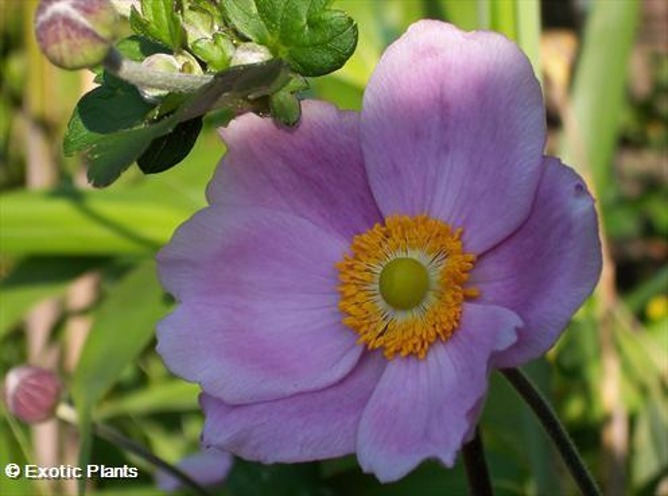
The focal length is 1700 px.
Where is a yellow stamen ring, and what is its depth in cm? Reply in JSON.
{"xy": [406, 285], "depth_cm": 27.3}
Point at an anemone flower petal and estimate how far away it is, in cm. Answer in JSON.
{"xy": [455, 131], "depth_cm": 25.6}
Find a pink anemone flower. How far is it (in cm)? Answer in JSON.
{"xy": [380, 263], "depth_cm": 27.3}
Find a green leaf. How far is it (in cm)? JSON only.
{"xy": [127, 117], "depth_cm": 24.1}
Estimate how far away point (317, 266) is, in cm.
27.0
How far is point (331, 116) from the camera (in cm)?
25.8
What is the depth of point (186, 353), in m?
0.256
